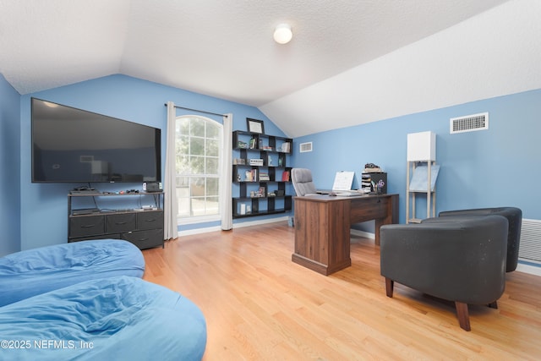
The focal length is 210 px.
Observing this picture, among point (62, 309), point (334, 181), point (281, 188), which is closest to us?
point (62, 309)

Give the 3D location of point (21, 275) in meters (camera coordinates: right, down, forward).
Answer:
(-2.00, 0.76, 1.72)

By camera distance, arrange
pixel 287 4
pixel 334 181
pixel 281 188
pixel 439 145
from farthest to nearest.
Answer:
pixel 281 188, pixel 334 181, pixel 439 145, pixel 287 4

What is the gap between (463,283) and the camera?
1.49 meters

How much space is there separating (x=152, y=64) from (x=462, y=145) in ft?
15.0

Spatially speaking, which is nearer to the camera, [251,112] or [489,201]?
[489,201]

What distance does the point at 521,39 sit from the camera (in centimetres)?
216

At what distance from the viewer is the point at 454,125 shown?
3.05 m

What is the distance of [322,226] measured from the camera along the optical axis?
2.44 m

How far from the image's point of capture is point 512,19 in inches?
80.9

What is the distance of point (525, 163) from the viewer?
8.31 feet

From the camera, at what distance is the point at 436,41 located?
8.12 ft

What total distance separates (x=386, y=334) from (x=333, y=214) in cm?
117

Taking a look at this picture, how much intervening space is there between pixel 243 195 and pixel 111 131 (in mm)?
2674

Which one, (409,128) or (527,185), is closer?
(527,185)

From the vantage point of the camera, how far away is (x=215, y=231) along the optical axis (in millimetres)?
4391

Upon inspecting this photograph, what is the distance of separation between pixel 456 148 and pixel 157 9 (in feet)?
13.2

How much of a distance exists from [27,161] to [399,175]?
5410 millimetres

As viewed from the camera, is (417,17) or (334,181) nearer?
(417,17)

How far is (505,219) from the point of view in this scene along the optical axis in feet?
4.90

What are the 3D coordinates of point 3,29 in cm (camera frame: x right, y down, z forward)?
(-214, -121, 171)

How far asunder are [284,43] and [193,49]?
3.84ft

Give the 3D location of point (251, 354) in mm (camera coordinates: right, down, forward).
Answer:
(-116, 1059, 1302)
